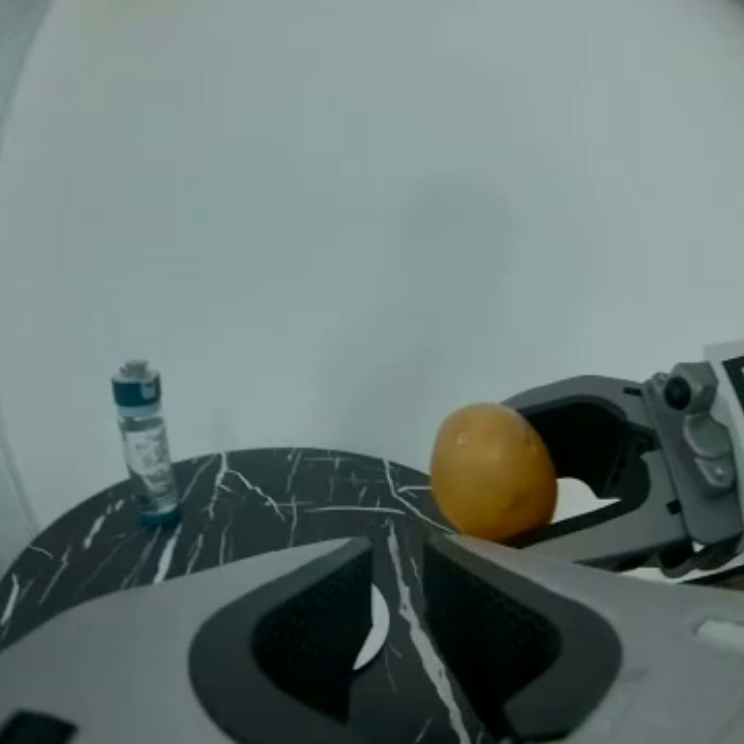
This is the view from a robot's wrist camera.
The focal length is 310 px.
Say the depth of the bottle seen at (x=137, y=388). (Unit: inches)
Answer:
13.7 in
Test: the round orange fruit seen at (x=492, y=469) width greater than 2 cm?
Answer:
yes
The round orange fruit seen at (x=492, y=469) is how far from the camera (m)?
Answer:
0.138 m
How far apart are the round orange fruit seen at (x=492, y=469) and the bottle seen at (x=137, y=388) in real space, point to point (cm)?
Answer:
45.6 cm
